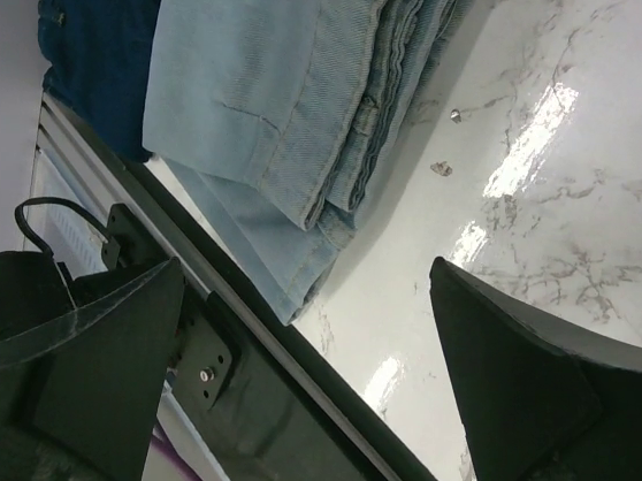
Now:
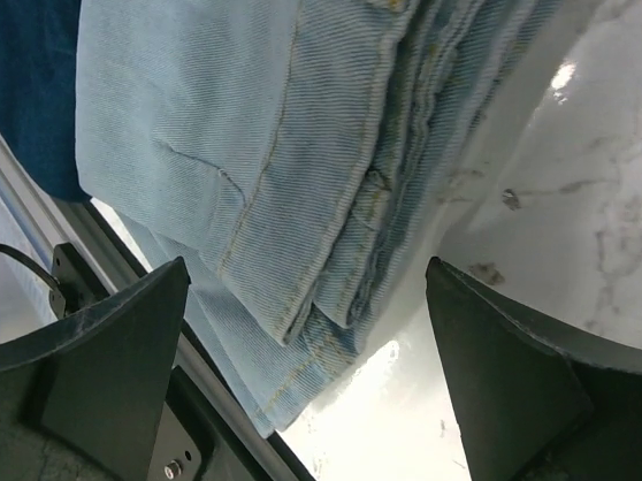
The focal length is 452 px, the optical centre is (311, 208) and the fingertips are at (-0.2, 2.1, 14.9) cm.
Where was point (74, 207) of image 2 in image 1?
[128, 174]
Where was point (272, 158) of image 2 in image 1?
[300, 97]
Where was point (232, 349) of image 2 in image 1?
[264, 248]
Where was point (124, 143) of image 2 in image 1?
[185, 106]
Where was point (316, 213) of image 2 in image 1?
[330, 128]
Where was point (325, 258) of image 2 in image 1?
[335, 159]
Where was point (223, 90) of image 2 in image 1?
[265, 60]
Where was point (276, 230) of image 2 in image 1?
[303, 145]
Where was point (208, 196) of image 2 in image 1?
[251, 137]
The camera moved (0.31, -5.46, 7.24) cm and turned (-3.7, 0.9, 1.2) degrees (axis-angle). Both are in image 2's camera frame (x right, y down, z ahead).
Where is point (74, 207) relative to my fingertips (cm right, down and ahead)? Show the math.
Same point in image 1: (128, 174)
Lens distortion: small
Corrected for the turn = (128, 174) rotated by (3.7, -0.9, -1.2) degrees = (117, 148)
Disparity in y = 148 - 207 = -59 px
Pixels from centre = 148 - 208 = -60 px
Depth = (focal length * move down - pixels from centre * move ahead) / disparity = (452 * (-5.46) - (-60) * 7.24) / (-59) = (-2467.92 - (-434.4)) / (-59) = -2033.52 / (-59) = 34.5 cm
Right of the camera ~ -18.3 cm
Down from the camera ~ 0.0 cm
From the fingertips = (right, down, depth) - fingertips = (-18.3, 0.0, 34.5) - (-0.2, 2.1, 14.9) = (-18.1, -2.1, 19.6) cm
Would the fingertips close on that exact spot? no
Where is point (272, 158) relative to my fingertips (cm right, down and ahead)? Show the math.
Same point in image 1: (300, 97)
Lens distortion: small
Corrected for the turn = (300, 97) rotated by (3.7, -0.9, -1.2) degrees = (290, 66)
Disparity in y = 66 - 158 = -92 px
Pixels from centre = 66 - 208 = -142 px
Depth = (focal length * move down - pixels from centre * move ahead) / disparity = (452 * (-5.46) - (-142) * 7.24) / (-92) = (-2467.92 - (-1028.08)) / (-92) = -1439.84 / (-92) = 15.7 cm
Right of the camera = (x - centre x) * depth / focal length = (272 - 311) * 15.7 / 452 = -1.4 cm
Down from the camera = (y - centre y) * depth / focal length = (158 - 208) * 15.7 / 452 = -1.7 cm
From the fingertips = (right, down, depth) - fingertips = (-1.4, -1.7, 15.7) - (-0.2, 2.1, 14.9) = (-1.2, -3.8, 0.8) cm
Would the fingertips close on that exact spot? no
